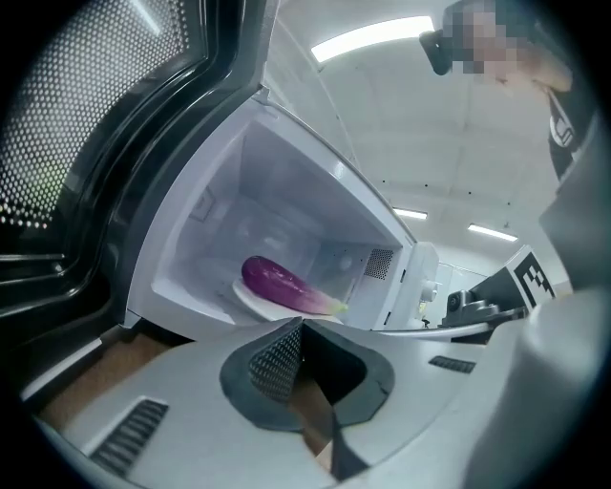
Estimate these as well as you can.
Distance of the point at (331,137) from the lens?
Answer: 239.8cm from the camera.
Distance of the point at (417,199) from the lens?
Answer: 291.6cm from the camera.
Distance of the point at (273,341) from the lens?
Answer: 6.8cm from the camera.
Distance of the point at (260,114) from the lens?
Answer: 10.7cm from the camera.
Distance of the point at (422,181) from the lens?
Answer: 261.0cm from the camera.
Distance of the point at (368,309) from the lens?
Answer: 21.9cm from the camera.
